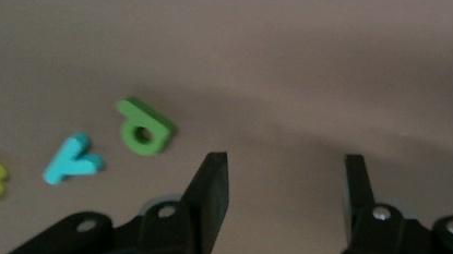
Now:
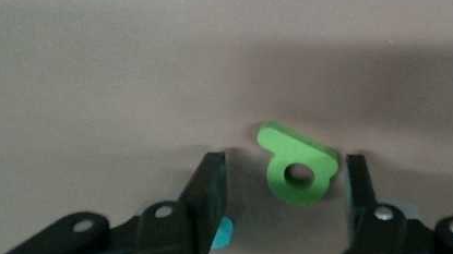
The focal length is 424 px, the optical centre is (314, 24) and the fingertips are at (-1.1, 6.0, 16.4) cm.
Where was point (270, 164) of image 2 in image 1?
[124, 126]
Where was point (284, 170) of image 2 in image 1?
[134, 132]
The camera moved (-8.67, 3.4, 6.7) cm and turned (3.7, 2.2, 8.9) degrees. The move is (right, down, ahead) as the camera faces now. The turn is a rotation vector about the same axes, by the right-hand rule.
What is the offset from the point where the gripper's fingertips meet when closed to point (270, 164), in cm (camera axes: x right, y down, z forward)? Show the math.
Match in image 1: (124, 126)
Lens distortion: small
Corrected for the turn = (124, 126) rotated by (-3.7, -2.2, -8.9) degrees = (121, 188)
Parallax in x = 121 - 270 = -149 px
Pixels from centre = 121 - 314 = -193 px
Depth = (focal length * move right - pixels from centre * move ahead) / parallax = (424 * (-8.67) - (-193) * 6.7) / (-149) = (-3676.08 - (-1293.1)) / (-149) = -2382.98 / (-149) = 16.0 cm
Right of the camera = (x - centre x) * depth / focal length = (270 - 314) * 16.0 / 424 = -1.7 cm
Down from the camera = (y - centre y) * depth / focal length = (164 - 24) * 16.0 / 424 = 5.3 cm
Offset = (right, down, depth) - fingertips = (-1.7, 5.3, 16.0) - (-1.1, 6.0, 16.4) = (-0.6, -0.7, -0.4) cm
Between the fingers? yes
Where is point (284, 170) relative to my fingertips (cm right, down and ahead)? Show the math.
Match in image 1: (134, 132)
Lens distortion: small
Corrected for the turn = (134, 132) rotated by (-3.7, -2.2, -8.9) degrees = (132, 193)
Parallax in x = 132 - 284 = -152 px
Pixels from centre = 132 - 314 = -182 px
Depth = (focal length * move right - pixels from centre * move ahead) / parallax = (424 * (-8.67) - (-182) * 6.7) / (-152) = (-3676.08 - (-1219.4)) / (-152) = -2456.68 / (-152) = 16.2 cm
Right of the camera = (x - centre x) * depth / focal length = (284 - 314) * 16.2 / 424 = -1.1 cm
Down from the camera = (y - centre y) * depth / focal length = (170 - 24) * 16.2 / 424 = 5.6 cm
Offset = (right, down, depth) - fingertips = (-1.1, 5.6, 16.2) - (-1.1, 6.0, 16.4) = (0.0, -0.4, -0.2) cm
Between the fingers? yes
